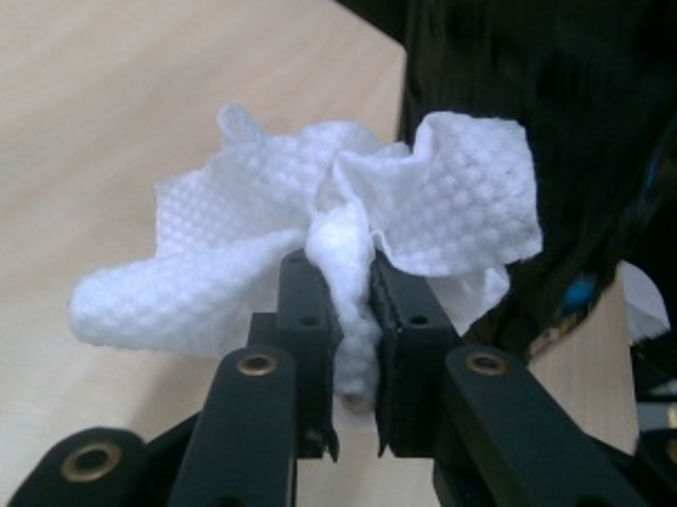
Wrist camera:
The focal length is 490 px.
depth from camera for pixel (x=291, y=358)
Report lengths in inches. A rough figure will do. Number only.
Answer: 3
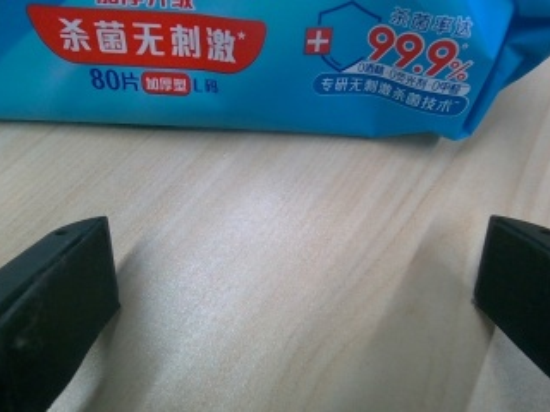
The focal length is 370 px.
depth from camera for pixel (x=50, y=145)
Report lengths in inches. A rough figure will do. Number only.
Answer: 5
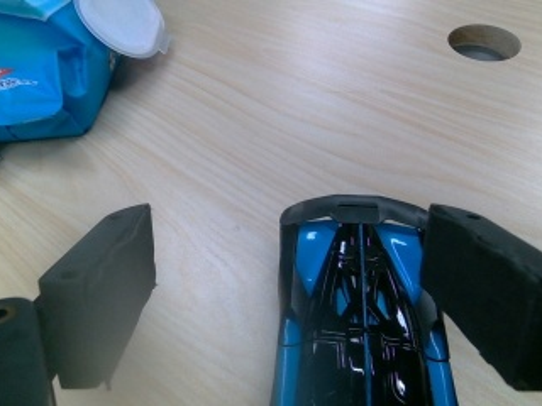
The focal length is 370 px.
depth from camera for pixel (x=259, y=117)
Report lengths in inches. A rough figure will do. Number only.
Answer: 10
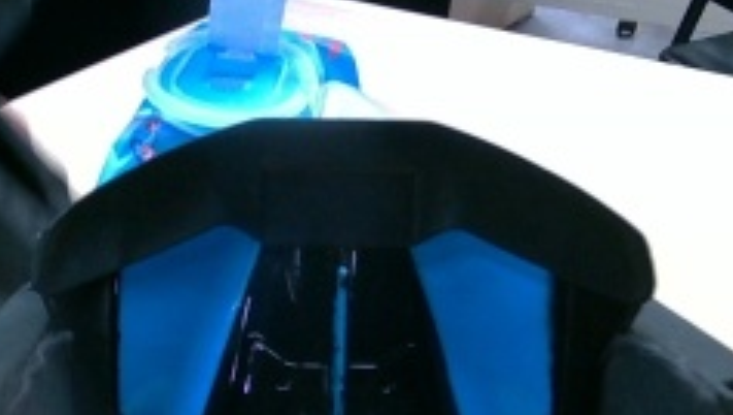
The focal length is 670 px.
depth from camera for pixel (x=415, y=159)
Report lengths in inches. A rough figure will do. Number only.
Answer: 3
